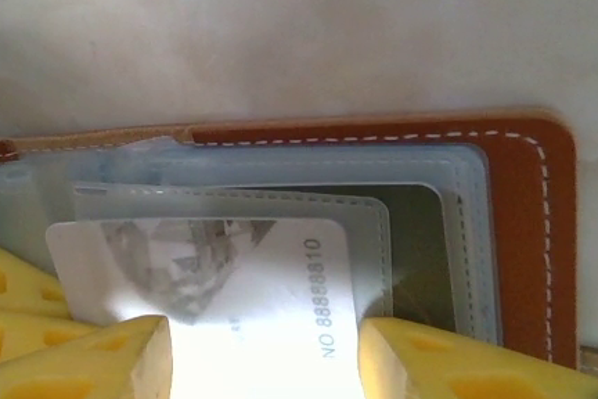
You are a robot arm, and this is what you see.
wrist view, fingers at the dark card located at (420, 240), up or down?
Up
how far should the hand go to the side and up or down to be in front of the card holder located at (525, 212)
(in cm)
3.6 cm right, then 2.9 cm up
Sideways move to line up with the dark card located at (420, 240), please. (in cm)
2.2 cm right
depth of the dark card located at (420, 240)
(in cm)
8.2 cm
